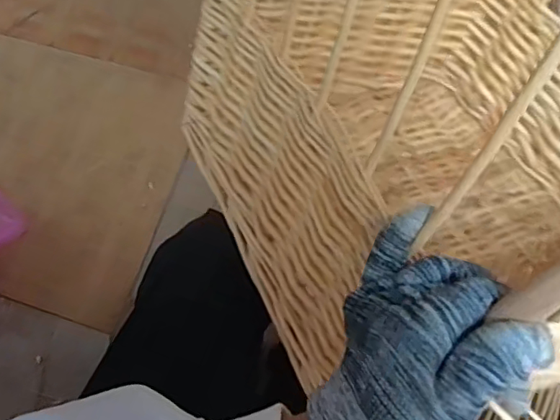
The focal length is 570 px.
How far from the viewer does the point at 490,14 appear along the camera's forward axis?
0.666 m

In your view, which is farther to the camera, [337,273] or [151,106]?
[151,106]

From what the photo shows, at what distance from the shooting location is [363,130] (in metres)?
0.675

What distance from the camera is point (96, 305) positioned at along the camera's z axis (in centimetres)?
100.5

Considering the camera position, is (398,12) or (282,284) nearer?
(282,284)

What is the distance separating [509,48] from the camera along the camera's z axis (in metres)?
0.660

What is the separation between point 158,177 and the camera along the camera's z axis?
115.4cm

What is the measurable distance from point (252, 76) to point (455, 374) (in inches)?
11.26

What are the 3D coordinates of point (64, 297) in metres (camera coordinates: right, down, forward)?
(-0.395, 0.163, 0.986)

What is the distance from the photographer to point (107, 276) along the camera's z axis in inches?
40.70

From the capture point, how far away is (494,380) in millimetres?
265

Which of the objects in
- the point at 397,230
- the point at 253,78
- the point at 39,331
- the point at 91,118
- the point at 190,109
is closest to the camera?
the point at 397,230

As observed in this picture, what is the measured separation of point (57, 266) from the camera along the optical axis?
3.314 ft

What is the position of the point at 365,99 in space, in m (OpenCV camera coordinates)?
(0.093, -0.128, 0.694)

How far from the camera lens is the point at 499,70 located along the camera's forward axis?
67.6 cm

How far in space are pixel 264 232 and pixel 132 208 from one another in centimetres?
67.6

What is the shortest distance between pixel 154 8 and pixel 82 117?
339 mm

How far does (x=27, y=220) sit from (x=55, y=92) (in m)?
0.365

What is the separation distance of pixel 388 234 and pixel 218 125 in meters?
0.261

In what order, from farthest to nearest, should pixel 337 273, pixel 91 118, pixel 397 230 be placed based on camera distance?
pixel 91 118 > pixel 337 273 > pixel 397 230

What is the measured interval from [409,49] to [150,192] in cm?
62.6

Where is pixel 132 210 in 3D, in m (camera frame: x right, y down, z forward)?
(-0.298, 0.001, 1.113)

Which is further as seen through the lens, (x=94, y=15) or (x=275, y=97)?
(x=94, y=15)
